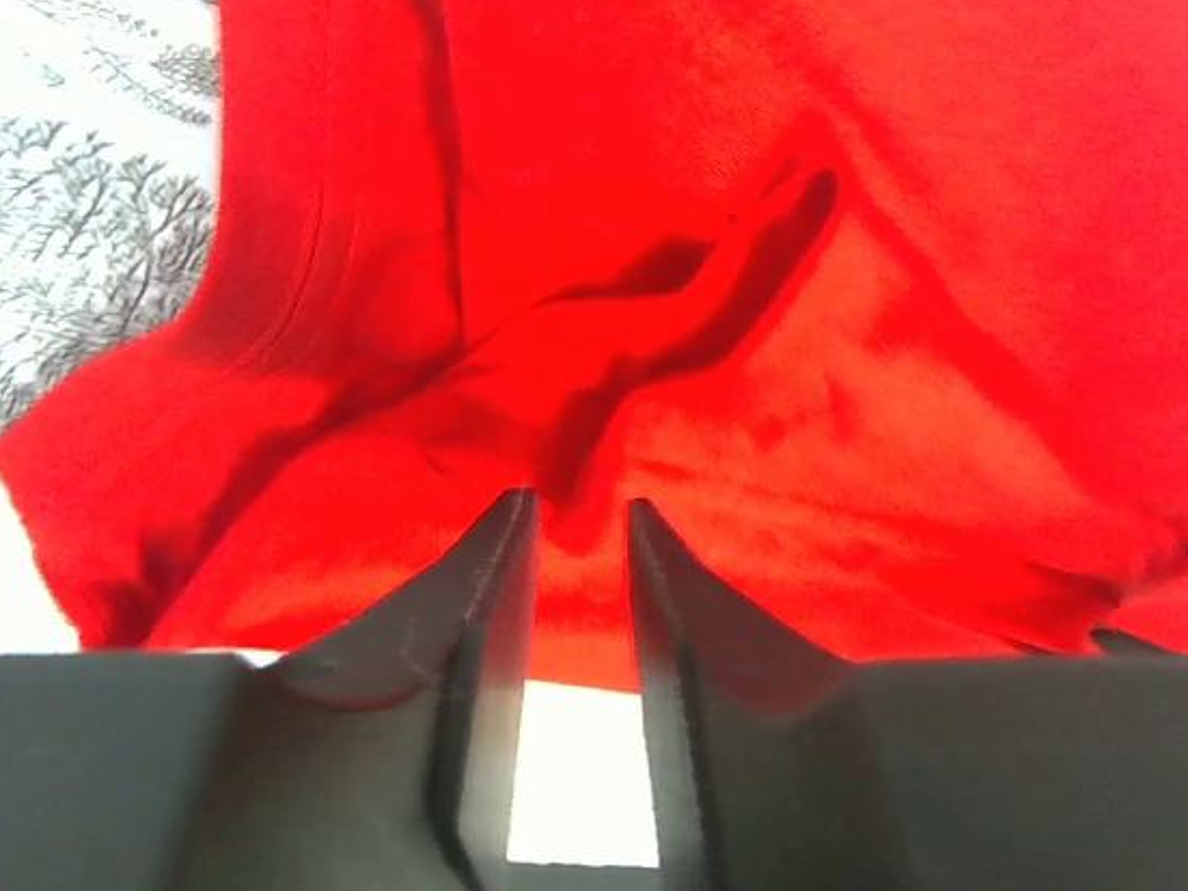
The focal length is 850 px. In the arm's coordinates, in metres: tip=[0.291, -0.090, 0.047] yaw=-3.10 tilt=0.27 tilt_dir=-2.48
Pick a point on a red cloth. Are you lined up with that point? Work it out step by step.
Red cloth: at (841, 218)
Spot straight below the gripper: (552, 431)
Error right in the picture ≈ 0.051 m
Error up in the picture ≈ 0.041 m
Picture right, in the arm's axes = (cos(yaw), sin(yaw)) = (cos(-3.10), sin(-3.10)) = (-0.999, -0.042)
Picture up, in the arm's axes = (-sin(yaw), cos(yaw)) = (0.042, -0.999)
Move = error right · picture right + error up · picture up = 0.051 · (-0.999, -0.042) + 0.041 · (0.042, -0.999) = (-0.049, -0.043) m
Target = tip + move = (0.291, -0.090) + (-0.049, -0.043) = (0.242, -0.133) m
Length of the move = √((-0.049)² + (-0.043)²) = 0.065 m
Lined up (within 0.02 m)? 0.065 ≥ 0.02, so no
